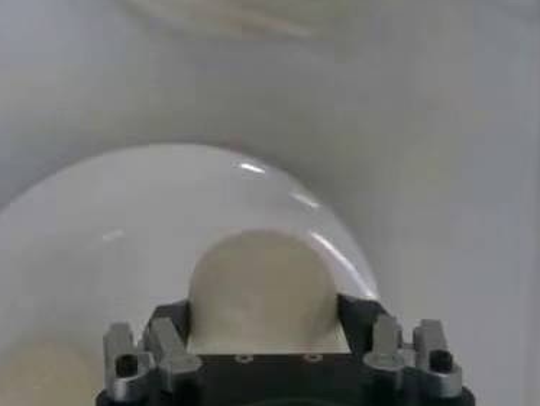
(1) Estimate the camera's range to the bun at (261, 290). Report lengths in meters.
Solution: Approx. 0.230 m.
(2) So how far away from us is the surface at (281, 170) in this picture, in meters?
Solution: Approx. 0.360 m.
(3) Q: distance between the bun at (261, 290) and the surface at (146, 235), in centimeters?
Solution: Approx. 11.9 cm.
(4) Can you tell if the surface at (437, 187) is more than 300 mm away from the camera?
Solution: Yes.
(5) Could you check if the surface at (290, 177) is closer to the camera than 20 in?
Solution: Yes.
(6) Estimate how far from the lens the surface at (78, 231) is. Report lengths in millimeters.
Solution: Approx. 298 mm.
